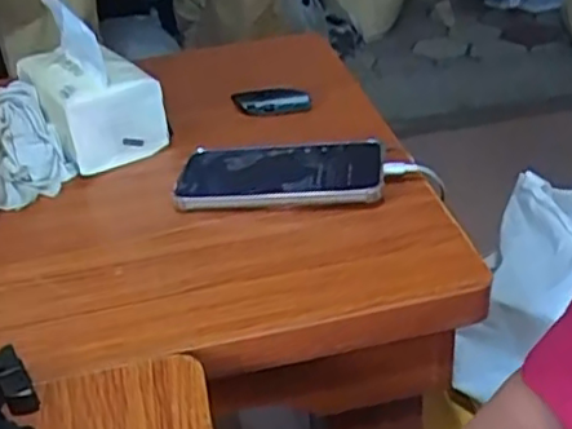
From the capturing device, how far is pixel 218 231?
1.860ft

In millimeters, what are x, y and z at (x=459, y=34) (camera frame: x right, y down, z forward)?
(516, -537, 2215)

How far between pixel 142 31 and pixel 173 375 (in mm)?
2058

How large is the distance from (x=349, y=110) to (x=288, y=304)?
28.5 cm

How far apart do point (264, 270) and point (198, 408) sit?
13.1 cm

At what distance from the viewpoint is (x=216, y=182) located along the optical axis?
0.60m

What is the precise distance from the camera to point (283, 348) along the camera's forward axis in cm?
48.4

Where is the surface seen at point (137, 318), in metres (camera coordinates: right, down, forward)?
(-0.098, 0.069, 0.492)

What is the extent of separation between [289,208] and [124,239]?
5.06 inches

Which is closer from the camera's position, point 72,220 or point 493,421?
point 493,421

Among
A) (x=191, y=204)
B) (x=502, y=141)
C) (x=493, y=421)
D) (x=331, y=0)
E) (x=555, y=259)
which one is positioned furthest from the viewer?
(x=331, y=0)

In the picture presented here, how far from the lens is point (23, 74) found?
0.69 m

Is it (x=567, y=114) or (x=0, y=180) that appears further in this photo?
(x=567, y=114)

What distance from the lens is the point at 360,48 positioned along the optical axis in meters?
2.16

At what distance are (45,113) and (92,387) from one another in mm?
302

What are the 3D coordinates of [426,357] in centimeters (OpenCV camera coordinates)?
(10.3, 10.5, 54.5)

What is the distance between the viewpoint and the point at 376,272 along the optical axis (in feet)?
1.68

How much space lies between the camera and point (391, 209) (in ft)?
1.85

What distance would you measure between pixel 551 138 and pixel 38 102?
1466 millimetres

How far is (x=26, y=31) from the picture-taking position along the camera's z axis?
4.681 feet

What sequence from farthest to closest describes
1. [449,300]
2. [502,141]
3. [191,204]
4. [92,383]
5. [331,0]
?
[331,0] → [502,141] → [191,204] → [449,300] → [92,383]

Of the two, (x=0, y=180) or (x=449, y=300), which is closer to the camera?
(x=449, y=300)

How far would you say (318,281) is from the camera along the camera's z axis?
51.0 centimetres
